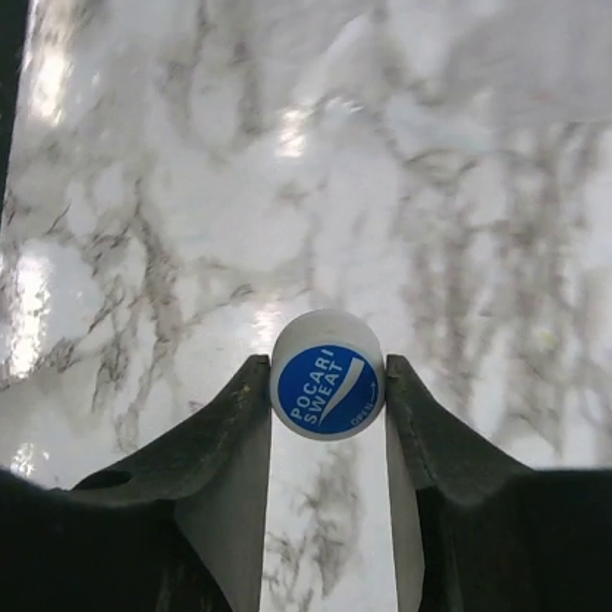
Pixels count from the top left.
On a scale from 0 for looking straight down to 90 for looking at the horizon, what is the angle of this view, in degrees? 15
